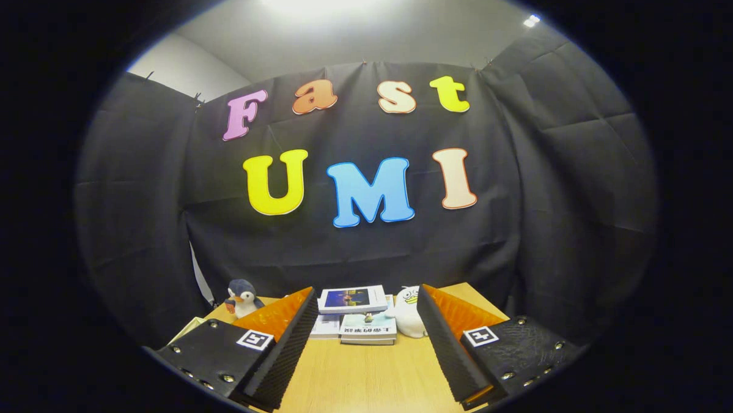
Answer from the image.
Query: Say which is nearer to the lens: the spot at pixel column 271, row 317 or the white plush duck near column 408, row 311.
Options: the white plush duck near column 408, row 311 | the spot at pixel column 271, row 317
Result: the spot at pixel column 271, row 317
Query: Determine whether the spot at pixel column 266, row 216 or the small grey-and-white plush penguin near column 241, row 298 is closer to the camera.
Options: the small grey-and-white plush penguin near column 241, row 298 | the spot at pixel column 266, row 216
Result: the small grey-and-white plush penguin near column 241, row 298
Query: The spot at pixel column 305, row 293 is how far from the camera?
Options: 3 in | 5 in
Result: 5 in
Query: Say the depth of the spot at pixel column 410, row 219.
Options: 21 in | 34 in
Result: 34 in
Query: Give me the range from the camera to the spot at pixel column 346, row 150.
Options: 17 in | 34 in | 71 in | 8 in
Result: 34 in
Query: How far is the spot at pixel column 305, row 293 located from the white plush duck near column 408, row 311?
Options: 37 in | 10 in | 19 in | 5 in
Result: 19 in
